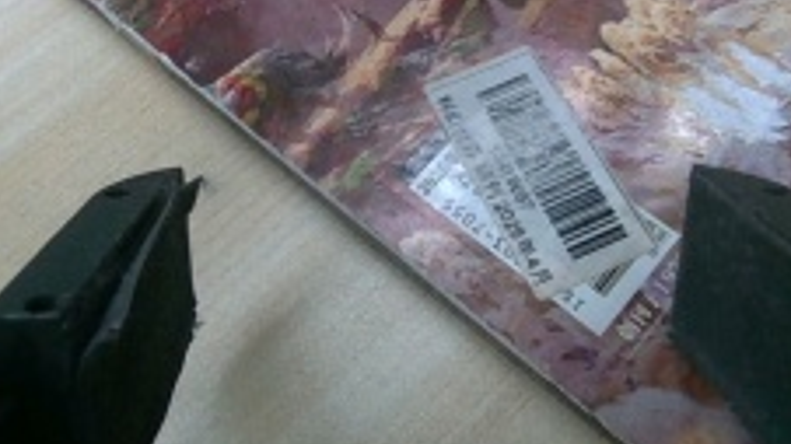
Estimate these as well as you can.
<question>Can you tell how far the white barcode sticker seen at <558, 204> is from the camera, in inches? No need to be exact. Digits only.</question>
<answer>5</answer>
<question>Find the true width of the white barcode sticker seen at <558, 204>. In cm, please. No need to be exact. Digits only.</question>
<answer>2</answer>
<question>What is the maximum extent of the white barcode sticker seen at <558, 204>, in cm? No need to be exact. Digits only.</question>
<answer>4</answer>
